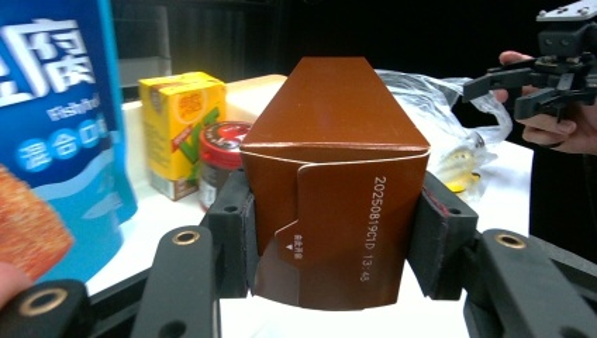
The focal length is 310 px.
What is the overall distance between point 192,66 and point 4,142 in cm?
190.6

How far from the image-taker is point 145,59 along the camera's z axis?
167.6 cm

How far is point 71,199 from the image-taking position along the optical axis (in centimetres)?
17.7

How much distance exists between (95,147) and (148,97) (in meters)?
0.08

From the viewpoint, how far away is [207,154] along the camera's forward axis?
0.25 m

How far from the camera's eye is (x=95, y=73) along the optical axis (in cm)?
18.7

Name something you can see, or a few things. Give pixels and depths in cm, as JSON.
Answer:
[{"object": "carton", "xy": [334, 175], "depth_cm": 7.6}]

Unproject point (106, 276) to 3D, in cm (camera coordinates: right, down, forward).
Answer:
(-13.6, 7.6, 21.5)

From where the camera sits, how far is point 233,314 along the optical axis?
8.06 inches

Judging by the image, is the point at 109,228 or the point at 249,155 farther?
the point at 109,228

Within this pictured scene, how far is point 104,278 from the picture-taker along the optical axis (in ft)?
0.70

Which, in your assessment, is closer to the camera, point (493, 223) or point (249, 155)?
point (249, 155)

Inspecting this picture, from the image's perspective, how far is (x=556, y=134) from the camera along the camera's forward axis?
370 mm

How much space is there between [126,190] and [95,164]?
5.8 centimetres

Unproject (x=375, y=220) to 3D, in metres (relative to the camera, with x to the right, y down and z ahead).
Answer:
(0.021, 0.014, 0.082)

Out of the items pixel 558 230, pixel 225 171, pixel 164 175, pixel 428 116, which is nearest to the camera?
pixel 225 171

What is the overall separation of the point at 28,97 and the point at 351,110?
0.530 ft

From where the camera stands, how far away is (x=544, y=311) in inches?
1.80
